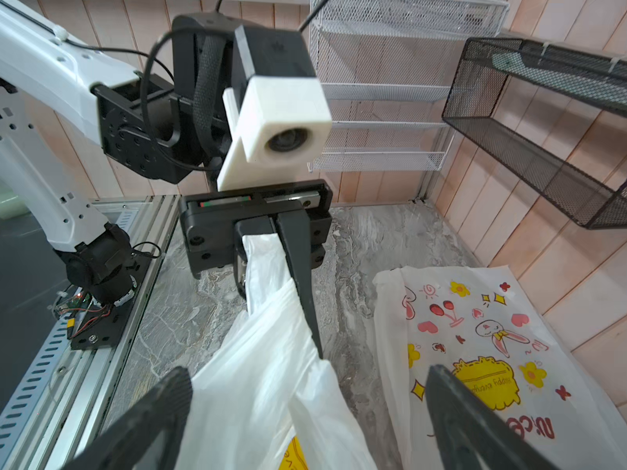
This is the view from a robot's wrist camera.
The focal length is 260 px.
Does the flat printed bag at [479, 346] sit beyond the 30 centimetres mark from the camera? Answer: Yep.
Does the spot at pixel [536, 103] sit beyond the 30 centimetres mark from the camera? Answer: Yep.
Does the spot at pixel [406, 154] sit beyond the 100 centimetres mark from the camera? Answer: Nope.
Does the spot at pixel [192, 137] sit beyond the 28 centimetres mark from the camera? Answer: Nope.
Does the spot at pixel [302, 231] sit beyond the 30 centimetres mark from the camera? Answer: Nope.
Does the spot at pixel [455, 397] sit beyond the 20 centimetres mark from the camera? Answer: Nope.
